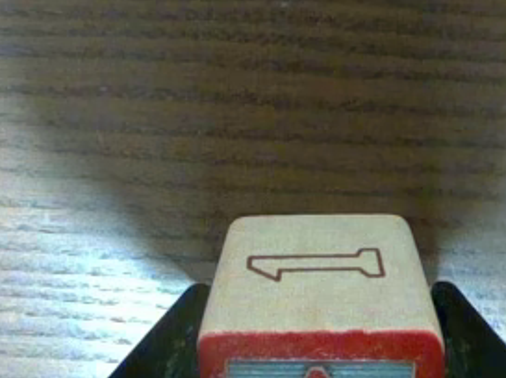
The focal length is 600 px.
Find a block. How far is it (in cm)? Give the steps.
Location: (317, 340)
Edge pixels: (201, 327), (438, 327)
Size in pixels = 438 - 201 = 237 px
True size ≈ 2.8 cm
Distance from the camera = focal length · true size / size in pixels = 600 · 2.8 / 237 = 7.1 cm
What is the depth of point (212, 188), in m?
0.098
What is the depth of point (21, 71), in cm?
9.2
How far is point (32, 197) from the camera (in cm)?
9.8
